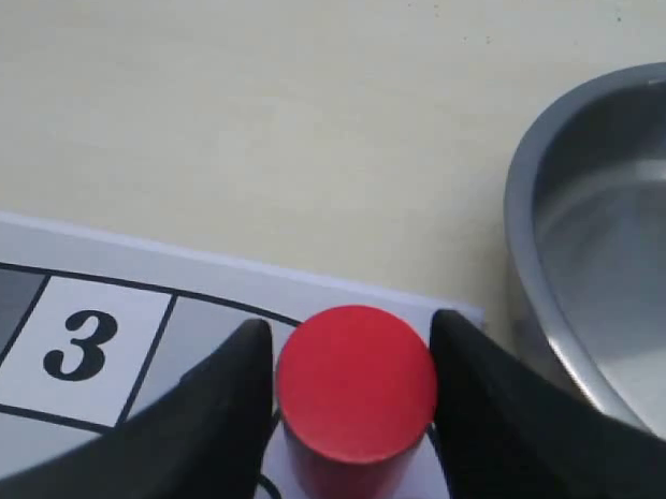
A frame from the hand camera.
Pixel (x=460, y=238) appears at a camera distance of 8 in.
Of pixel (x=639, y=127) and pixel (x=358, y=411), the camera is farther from pixel (x=639, y=127).
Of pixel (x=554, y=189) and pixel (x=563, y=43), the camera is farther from pixel (x=563, y=43).
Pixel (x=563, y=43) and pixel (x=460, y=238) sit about 6 in from each other.
